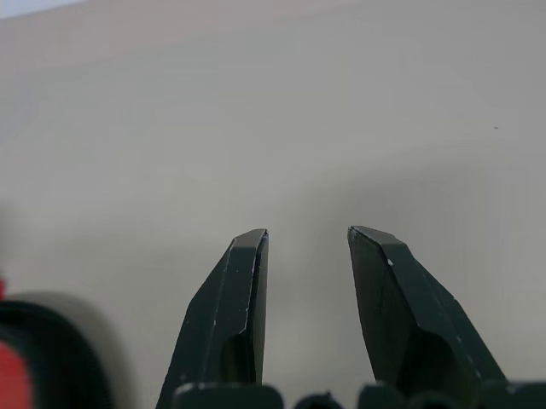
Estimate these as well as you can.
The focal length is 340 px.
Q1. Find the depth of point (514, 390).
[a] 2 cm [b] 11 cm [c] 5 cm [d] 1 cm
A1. c

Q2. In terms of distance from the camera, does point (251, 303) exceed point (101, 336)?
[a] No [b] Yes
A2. a

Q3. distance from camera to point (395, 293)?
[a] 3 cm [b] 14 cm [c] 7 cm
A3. c

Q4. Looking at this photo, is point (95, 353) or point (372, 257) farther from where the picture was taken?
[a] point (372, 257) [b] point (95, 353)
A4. b

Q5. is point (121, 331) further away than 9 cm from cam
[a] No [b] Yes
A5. b

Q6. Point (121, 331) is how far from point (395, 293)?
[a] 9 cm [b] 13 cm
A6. b

